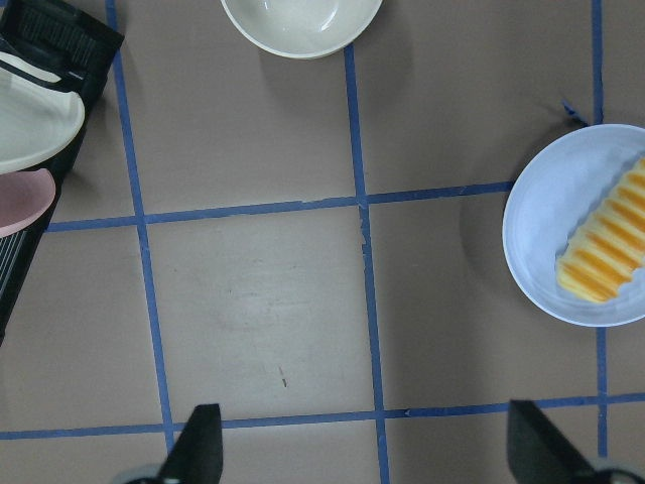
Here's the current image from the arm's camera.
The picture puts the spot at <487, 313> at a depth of 499 mm.
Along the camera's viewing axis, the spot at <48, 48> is 460 mm out.
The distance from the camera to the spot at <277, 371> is 518 mm.
